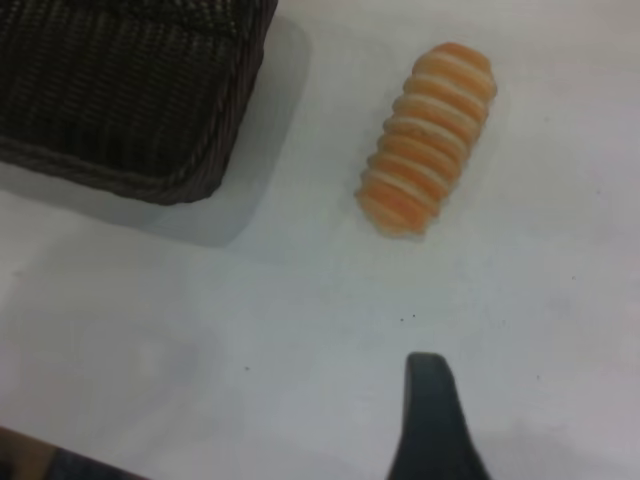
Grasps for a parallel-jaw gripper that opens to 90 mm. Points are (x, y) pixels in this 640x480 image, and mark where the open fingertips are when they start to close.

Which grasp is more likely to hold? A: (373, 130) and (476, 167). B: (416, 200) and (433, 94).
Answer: A

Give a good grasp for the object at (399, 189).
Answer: [[372, 123], [483, 164]]

